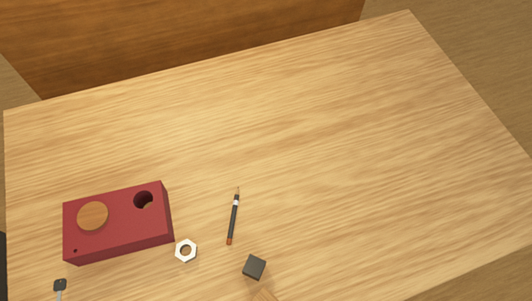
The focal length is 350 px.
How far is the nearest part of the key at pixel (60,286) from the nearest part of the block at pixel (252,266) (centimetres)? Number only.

27.9

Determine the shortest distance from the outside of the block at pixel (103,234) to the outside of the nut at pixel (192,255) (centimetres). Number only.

1.0

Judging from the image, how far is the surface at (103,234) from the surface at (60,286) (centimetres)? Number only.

11.2

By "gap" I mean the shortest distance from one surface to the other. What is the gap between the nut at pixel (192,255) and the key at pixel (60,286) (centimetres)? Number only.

17.4

